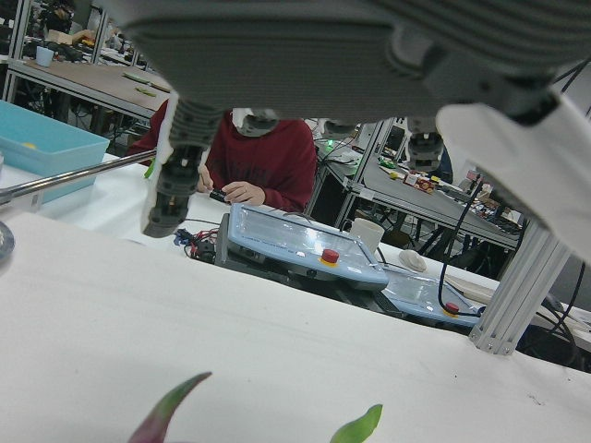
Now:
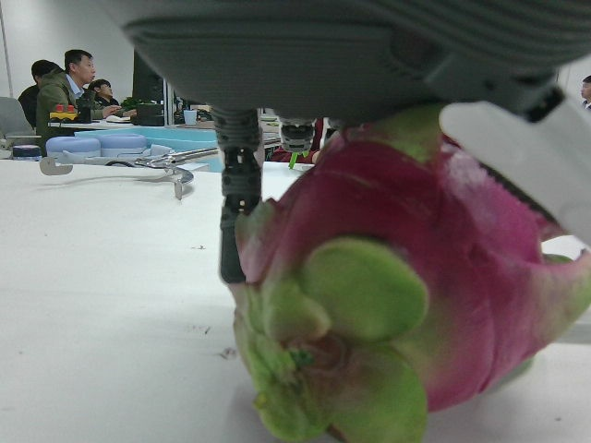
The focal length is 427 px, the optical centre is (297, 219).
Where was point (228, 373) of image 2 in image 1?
out of view
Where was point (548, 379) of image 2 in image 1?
out of view
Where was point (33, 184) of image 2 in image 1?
out of view
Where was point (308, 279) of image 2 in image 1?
out of view
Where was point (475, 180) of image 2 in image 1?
out of view
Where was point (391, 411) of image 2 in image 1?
out of view
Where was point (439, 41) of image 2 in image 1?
on the gripper
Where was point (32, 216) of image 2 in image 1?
out of view
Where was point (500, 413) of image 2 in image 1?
out of view
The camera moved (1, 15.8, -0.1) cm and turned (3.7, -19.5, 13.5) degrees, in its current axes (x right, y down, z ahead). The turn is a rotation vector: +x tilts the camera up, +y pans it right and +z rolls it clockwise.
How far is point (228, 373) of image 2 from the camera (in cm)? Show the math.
In image 1: out of view, so can't triangulate
Estimated depth ≈ 18.0 cm
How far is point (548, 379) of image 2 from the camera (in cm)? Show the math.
In image 1: out of view, so can't triangulate
Estimated depth ≈ 18.2 cm
